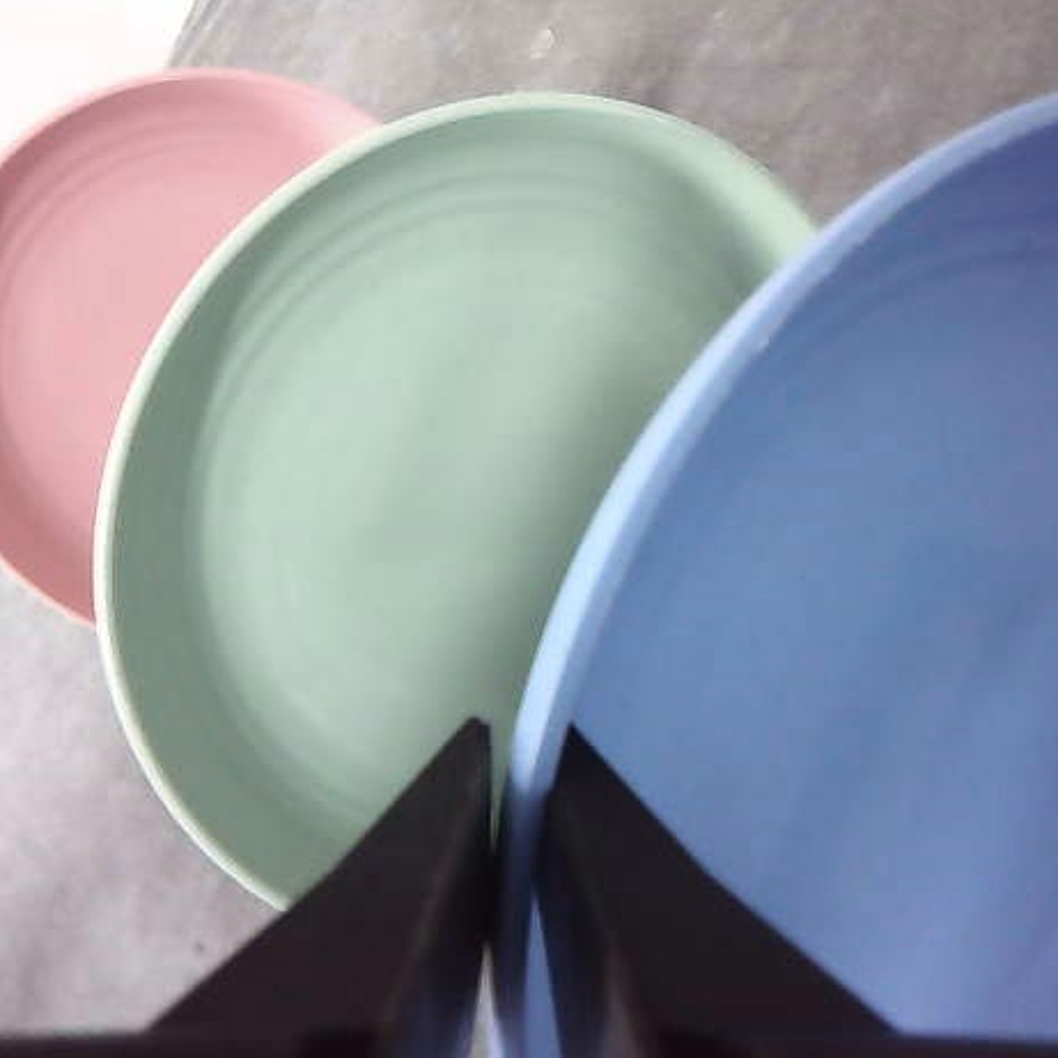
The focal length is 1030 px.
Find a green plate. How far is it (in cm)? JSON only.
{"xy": [389, 402], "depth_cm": 23.4}
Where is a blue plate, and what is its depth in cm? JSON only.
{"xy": [889, 627], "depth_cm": 14.9}
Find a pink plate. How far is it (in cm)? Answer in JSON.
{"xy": [67, 255], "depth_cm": 34.9}
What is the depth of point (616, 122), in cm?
22.3
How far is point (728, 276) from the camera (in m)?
0.256
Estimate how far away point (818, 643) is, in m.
0.144
